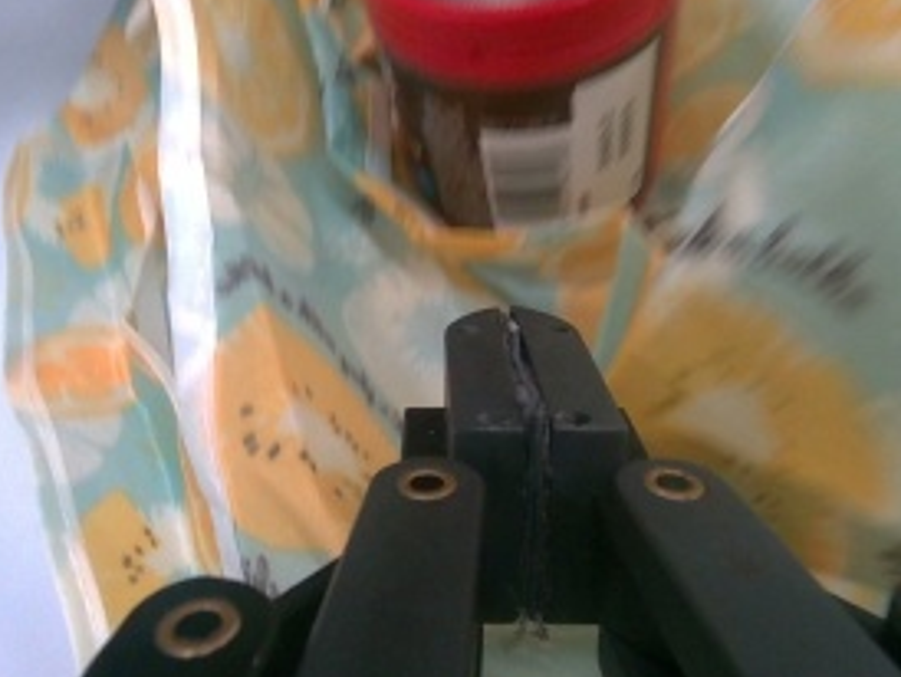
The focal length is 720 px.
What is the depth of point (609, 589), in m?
0.073
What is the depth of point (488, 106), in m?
0.136
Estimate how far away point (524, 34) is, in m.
0.122
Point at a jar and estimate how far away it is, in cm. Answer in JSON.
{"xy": [517, 18], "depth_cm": 12.0}
